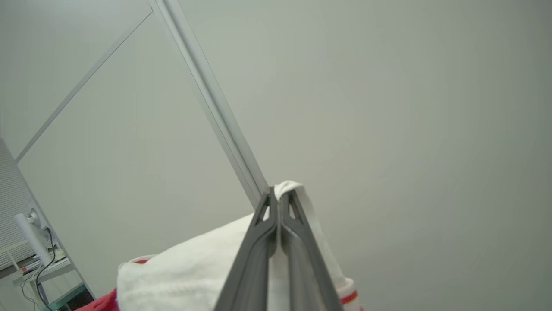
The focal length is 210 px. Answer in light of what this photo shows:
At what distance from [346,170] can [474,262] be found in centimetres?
28.9

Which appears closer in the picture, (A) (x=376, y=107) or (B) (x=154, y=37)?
(A) (x=376, y=107)

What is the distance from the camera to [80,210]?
0.575 m

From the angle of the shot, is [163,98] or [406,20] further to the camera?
[163,98]

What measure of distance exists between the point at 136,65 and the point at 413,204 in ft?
2.042

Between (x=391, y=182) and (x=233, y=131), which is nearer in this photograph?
(x=391, y=182)

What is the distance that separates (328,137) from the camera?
38.9 cm

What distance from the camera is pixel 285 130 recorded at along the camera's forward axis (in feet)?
1.335

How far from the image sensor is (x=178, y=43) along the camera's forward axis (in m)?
0.421

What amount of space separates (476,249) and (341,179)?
0.890ft

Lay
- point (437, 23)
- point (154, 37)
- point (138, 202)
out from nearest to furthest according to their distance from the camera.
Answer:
1. point (437, 23)
2. point (154, 37)
3. point (138, 202)

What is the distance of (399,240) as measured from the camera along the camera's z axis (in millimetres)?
391

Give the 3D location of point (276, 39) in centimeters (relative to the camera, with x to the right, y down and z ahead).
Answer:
(0.1, -23.6, 37.7)

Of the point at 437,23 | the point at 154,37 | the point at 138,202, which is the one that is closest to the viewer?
the point at 437,23

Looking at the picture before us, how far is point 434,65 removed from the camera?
0.330 meters

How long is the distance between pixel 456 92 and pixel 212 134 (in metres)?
0.439

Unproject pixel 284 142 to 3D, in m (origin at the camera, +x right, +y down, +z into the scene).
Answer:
(0.016, -0.056, 0.412)

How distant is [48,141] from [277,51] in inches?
26.43

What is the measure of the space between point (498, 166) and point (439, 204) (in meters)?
0.108

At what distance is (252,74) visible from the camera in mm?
397

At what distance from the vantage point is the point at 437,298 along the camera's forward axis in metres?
0.401

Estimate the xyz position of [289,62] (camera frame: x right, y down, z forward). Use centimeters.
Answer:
(2.4, -19.5, 38.0)

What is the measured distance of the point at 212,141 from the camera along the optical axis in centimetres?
44.8
